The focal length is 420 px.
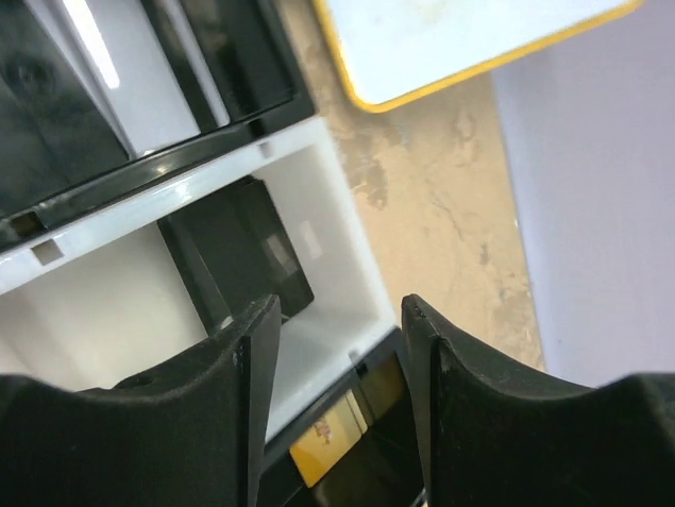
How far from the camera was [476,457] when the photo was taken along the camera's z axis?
0.216ft

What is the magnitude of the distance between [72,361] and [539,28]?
33.4 centimetres

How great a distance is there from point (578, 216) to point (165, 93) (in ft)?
1.330

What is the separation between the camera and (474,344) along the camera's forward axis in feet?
0.313

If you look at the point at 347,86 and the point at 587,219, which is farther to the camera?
the point at 587,219

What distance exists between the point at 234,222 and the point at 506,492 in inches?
7.72

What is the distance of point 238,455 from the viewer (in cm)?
9.0

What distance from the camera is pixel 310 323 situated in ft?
0.816

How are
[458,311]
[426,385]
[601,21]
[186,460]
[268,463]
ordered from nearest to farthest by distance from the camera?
[186,460]
[426,385]
[268,463]
[601,21]
[458,311]

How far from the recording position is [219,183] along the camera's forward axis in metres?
0.165

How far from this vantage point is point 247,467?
0.319ft

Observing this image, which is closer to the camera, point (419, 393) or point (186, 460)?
point (186, 460)

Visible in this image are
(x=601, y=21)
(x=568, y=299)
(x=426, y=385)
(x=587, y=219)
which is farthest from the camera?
(x=568, y=299)

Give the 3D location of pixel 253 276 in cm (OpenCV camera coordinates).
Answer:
(-4.8, 1.4, 24.1)

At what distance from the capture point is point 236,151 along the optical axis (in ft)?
0.555

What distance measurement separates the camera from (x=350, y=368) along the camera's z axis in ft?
0.701

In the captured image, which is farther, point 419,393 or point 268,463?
point 268,463

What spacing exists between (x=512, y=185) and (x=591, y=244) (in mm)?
103

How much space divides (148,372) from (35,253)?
7.9 centimetres

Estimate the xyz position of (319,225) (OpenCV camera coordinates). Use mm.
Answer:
(-9, -14, 220)

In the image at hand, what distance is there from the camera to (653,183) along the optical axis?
1.206 feet

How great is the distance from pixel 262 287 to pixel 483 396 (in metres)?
0.194

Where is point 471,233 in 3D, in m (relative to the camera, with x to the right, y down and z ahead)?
(0.129, -0.019, 0.401)
